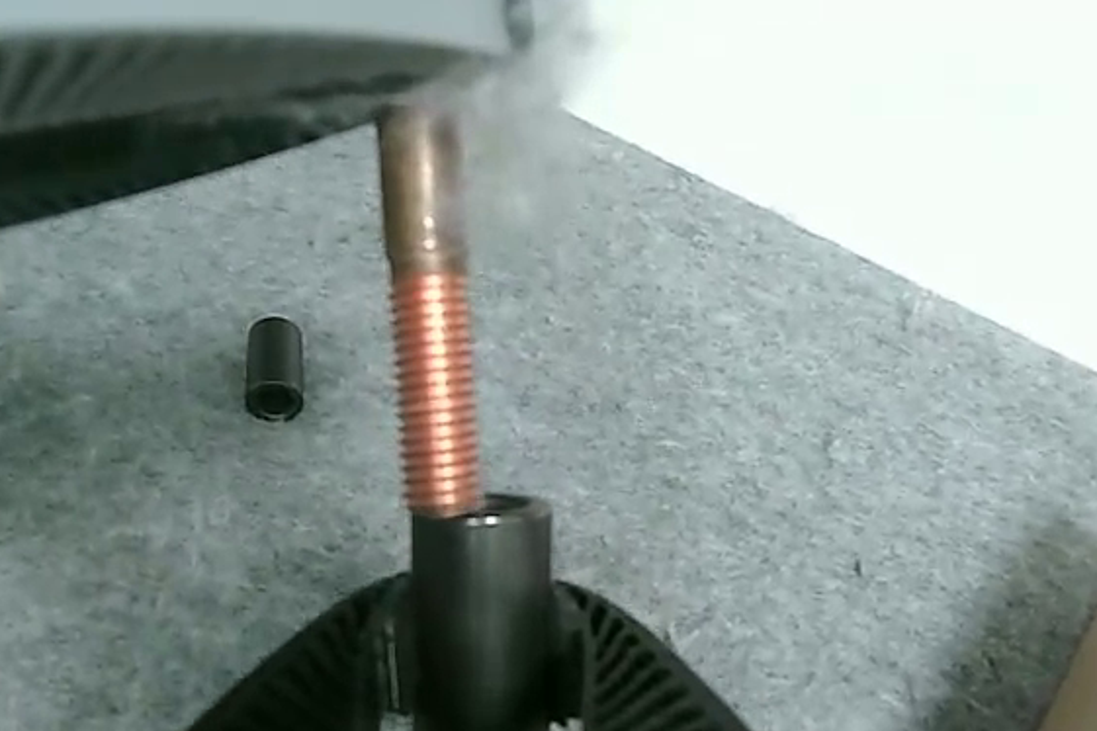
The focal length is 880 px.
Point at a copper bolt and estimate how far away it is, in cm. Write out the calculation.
Position in the image: (421, 184)
Edge pixels: (416, 107), (442, 515)
Size in pixels = sqrt((442 - 416)**2 + (515 - 107)**2) = 409 px
Physical size ~ 5.1 cm
Depth = focal length * physical size / size in pixels = 880 * 5.1 / 409 = 11.0 cm
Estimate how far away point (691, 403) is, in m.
0.327
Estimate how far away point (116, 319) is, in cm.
30.0
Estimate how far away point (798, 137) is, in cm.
44.0
